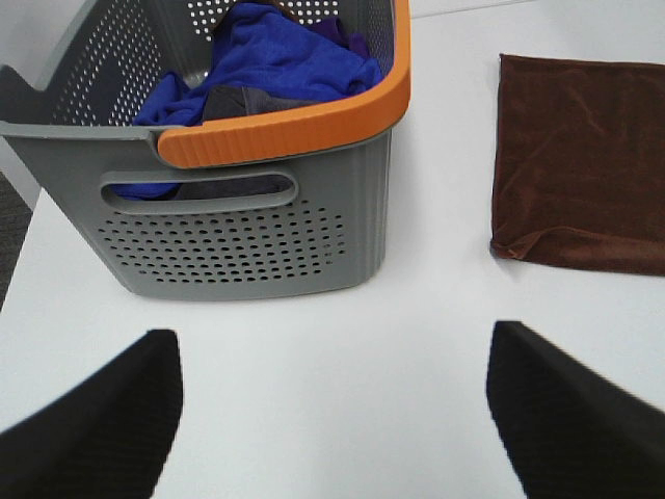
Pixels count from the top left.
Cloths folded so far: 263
[request] Next, the distance between the grey basket seen at <249, 198> and the surface at <138, 174>. Answer in inches. Just the number.
[reply] 2.6
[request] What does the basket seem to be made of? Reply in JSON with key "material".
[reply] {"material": "plastic"}
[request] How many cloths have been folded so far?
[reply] 263 cloths
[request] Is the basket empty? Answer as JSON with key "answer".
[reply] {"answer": "no"}
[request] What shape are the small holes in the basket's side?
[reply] Small ovals
